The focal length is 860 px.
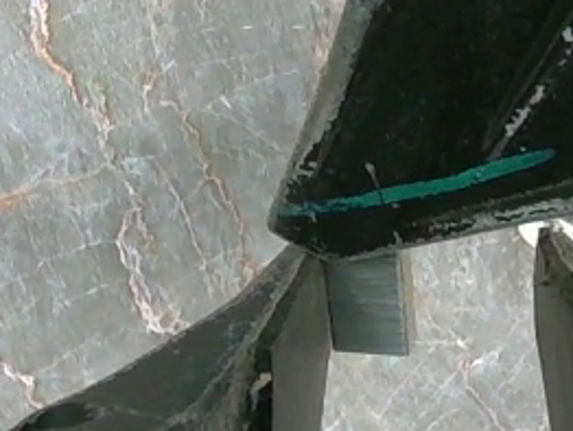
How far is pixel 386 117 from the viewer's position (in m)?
0.107

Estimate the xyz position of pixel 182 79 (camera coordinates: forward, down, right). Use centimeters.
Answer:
(24.4, -3.8, -2.8)

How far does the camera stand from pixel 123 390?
0.088 m

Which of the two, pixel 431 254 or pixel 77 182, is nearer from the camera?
pixel 77 182

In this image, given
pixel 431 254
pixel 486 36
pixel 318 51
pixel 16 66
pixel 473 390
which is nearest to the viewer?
pixel 486 36

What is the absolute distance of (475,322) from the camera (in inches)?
12.50

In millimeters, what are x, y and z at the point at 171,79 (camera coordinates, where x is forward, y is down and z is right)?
(243, -38, -31)

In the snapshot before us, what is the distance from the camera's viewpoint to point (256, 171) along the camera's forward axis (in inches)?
10.33

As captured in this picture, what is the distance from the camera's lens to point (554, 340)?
121 mm

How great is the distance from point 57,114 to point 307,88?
0.071 m

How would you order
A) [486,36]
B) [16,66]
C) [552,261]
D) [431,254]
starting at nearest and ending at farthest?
[486,36] → [552,261] → [16,66] → [431,254]

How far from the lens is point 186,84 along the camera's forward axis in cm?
24.5

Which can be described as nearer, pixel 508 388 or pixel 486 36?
pixel 486 36

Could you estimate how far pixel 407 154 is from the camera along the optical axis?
4.31 inches

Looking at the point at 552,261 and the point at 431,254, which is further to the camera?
the point at 431,254

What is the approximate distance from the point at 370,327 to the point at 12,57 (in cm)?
13.2

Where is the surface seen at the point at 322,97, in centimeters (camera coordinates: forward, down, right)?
(11.0, -1.5, 0.5)

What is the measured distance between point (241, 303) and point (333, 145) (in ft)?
0.077

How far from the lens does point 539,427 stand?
350 millimetres

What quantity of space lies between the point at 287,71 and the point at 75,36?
60mm

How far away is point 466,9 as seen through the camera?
0.310ft

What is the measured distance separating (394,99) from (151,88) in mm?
147
